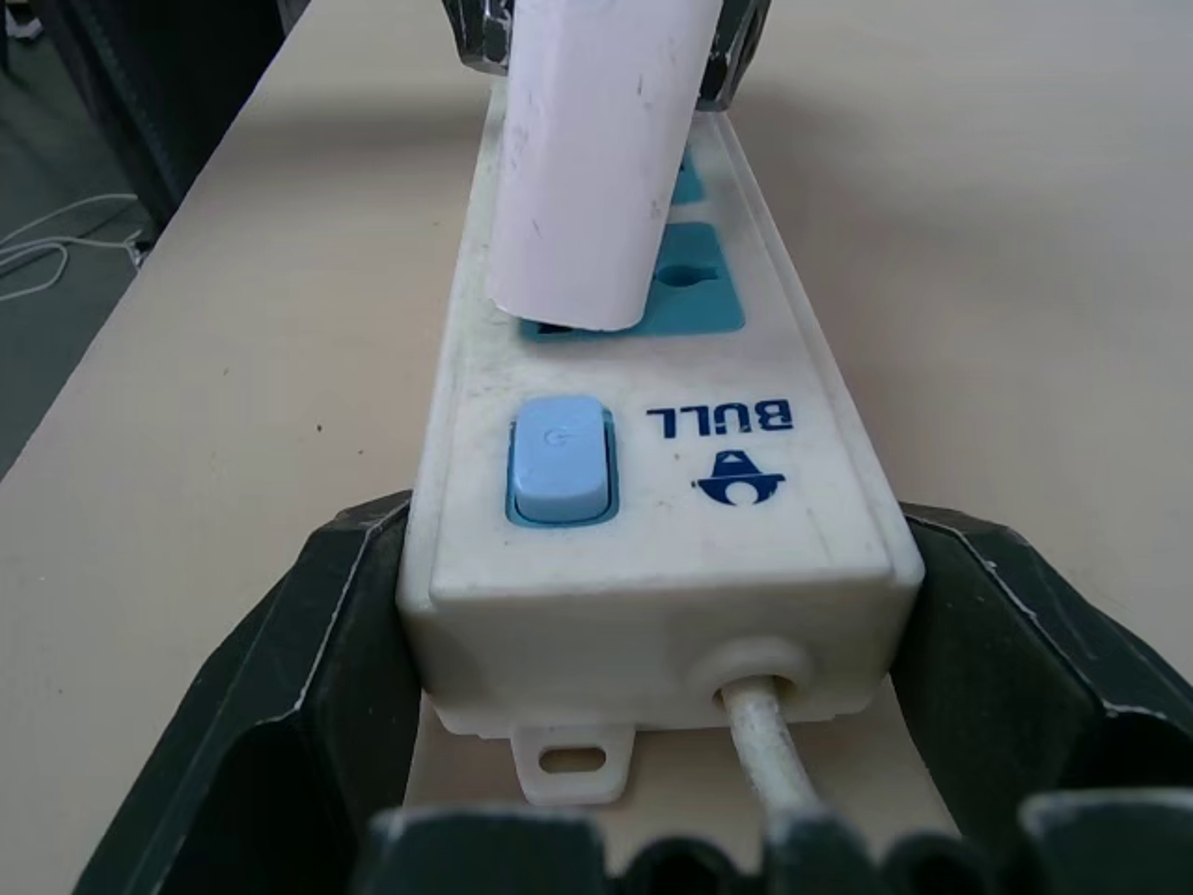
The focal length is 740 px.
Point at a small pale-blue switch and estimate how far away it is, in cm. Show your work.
Location: (558, 459)
Opposite edges: (509, 461), (612, 461)
Span in pixels = 612 - 509 = 103 px
Real span ≈ 1.2 cm
Distance = focal length * real span / span in pixels = 740 * 1.2 / 103 = 8.6 cm
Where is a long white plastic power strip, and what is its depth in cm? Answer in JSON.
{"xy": [655, 506], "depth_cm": 8.3}
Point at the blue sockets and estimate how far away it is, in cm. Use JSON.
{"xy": [698, 278], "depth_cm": 11.7}
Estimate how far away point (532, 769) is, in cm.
9.2
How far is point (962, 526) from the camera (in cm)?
7.9
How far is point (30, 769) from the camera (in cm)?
9.9
